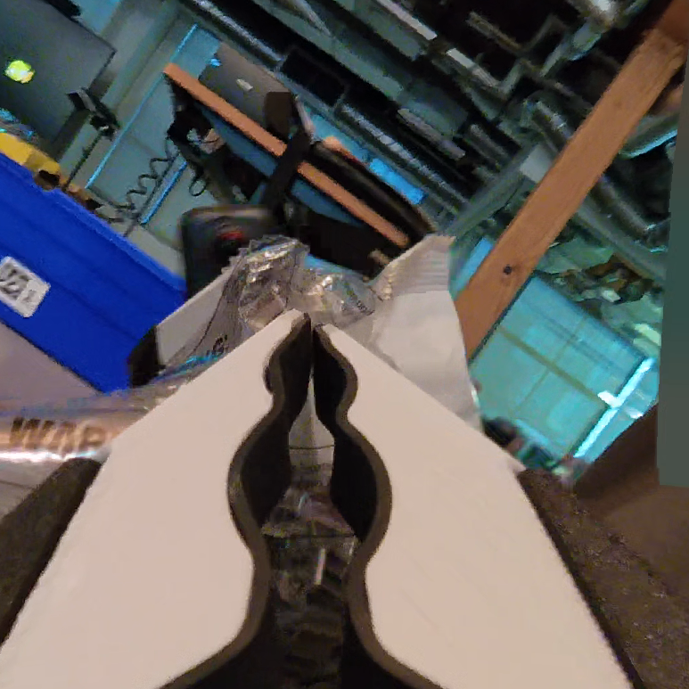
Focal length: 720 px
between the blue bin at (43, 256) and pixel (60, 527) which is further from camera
blue bin at (43, 256)
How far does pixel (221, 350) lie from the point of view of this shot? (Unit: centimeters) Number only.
19.1
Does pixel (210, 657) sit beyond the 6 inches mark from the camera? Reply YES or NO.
NO
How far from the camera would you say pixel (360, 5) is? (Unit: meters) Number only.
4.959
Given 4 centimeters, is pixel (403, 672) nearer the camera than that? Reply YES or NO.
NO
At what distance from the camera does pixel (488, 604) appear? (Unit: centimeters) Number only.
7.5
